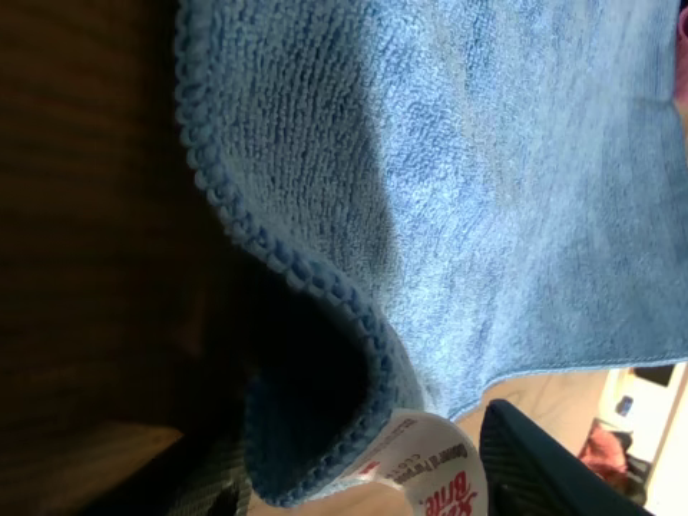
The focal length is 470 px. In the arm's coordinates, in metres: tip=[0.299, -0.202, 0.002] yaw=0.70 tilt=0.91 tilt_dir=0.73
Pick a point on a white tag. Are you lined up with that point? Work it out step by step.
White tag: pixel (420, 457)
Spot straight below the gripper: (356, 423)
Error right in the image ≈ 0.003 m
Error up in the image ≈ -0.003 m
Image right, in the arm's axes = (cos(yaw), sin(yaw)) = (cos(0.70), sin(0.70)) = (0.765, 0.644)
Image up, in the arm's axes = (-sin(yaw), cos(yaw)) = (-0.644, 0.765)
Move = error right × image right + error up × image up = 0.003 × (0.765, 0.644) + (-0.003) × (-0.644, 0.765) = (0.004, 0.000) m
Target = tip + move = (0.299, -0.202) + (0.004, 0.000) = (0.303, -0.202) m
Distance to move = √(0.004² + 0.000²) = 0.004 m
Lined up (within 0.02 m)? 0.004 < 0.02, so yes
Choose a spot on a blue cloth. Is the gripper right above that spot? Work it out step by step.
Blue cloth: pixel (433, 141)
Spot straight below the gripper: (356, 423)
Error right in the image ≈ 0.050 m
Error up in the image ≈ 0.048 m
Image right, in the arm's axes = (cos(yaw), sin(yaw)) = (cos(0.70), sin(0.70)) = (0.765, 0.644)
Image up, in the arm's axes = (-sin(yaw), cos(yaw)) = (-0.644, 0.765)
Move = error right × image right + error up × image up = 0.050 × (0.765, 0.644) + 0.048 × (-0.644, 0.765) = (0.007, 0.069) m
Target = tip + move = (0.299, -0.202) + (0.007, 0.069) = (0.306, -0.133) m
Distance to move = √(0.007² + 0.069²) = 0.069 m
Lined up (within 0.02 m)? 0.069 ≥ 0.02, so no
